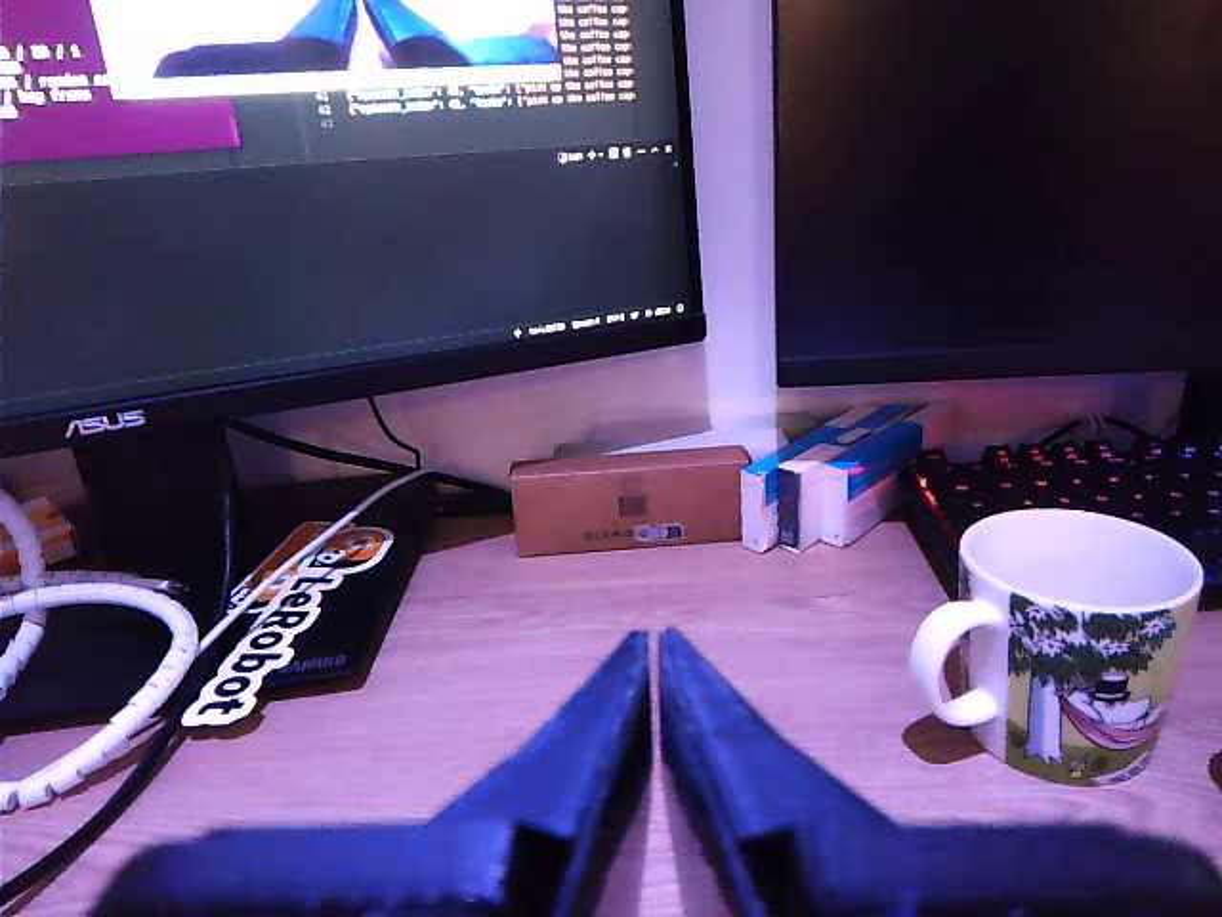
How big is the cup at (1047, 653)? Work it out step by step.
Real span ≈ 10.5 cm
Edge pixels: (1011, 764), (1094, 514)
Span in the image = sqrt((1094 - 1011)^2 + (764 - 514)^2) = 263 px
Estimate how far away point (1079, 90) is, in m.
0.393
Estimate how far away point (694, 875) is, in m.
0.092
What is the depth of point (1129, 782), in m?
0.321
